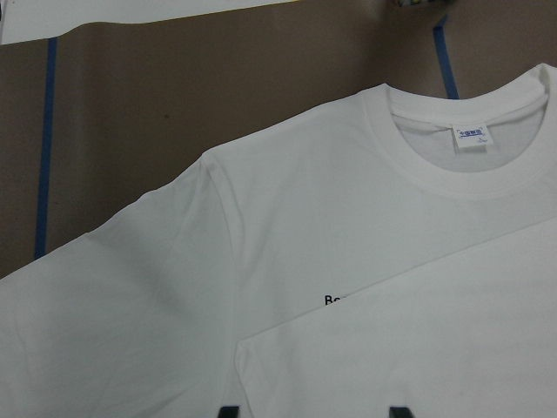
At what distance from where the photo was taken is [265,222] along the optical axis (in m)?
0.358

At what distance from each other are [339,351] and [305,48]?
0.292 m

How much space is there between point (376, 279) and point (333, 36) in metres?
0.248

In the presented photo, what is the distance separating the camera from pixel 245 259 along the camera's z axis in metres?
0.348

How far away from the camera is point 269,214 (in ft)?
1.180

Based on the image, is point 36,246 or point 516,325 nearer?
point 516,325

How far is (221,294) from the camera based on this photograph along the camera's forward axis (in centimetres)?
34.1

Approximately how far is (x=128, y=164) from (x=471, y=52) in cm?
35.1

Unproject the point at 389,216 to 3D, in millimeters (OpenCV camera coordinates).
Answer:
(96, 8, 352)

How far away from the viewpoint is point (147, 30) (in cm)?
43.0

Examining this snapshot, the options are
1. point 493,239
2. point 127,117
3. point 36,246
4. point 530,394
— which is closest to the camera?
point 530,394

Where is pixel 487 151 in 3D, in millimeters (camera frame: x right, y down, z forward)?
(188, -51, 363)

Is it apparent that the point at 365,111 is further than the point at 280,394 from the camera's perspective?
Yes

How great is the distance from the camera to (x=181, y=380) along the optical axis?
1.059 feet

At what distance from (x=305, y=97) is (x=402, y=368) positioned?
0.840 ft

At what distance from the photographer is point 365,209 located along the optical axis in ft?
1.166

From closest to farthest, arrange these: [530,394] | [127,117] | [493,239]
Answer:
[530,394], [493,239], [127,117]

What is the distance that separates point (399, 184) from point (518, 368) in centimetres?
17.2

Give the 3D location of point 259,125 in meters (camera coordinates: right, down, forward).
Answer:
(-0.019, -0.079, 0.388)

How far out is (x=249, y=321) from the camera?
1.090ft

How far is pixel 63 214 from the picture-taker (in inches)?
14.78

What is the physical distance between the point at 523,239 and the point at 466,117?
0.391 ft
